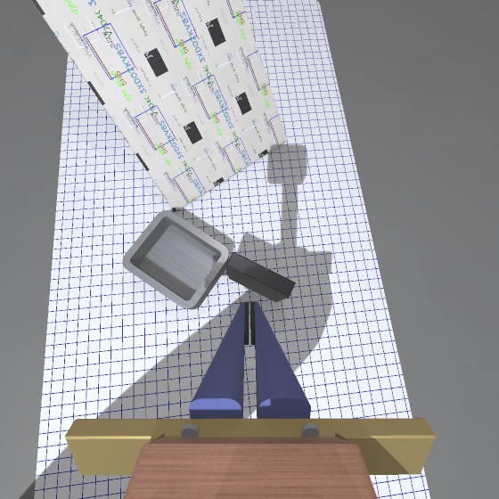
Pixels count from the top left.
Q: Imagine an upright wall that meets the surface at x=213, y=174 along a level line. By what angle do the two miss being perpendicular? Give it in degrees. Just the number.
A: 45
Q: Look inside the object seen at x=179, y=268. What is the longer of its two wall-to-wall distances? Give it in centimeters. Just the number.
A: 6.6
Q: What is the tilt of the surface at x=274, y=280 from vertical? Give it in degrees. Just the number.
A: 90
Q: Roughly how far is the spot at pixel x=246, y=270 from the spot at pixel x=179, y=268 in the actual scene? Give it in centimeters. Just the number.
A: 9.1
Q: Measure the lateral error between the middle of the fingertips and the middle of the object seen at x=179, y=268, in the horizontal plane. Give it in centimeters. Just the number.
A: 7.8
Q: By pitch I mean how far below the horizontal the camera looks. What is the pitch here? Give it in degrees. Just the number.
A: 75
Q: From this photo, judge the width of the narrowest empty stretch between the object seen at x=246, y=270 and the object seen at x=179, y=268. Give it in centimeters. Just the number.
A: 0.7
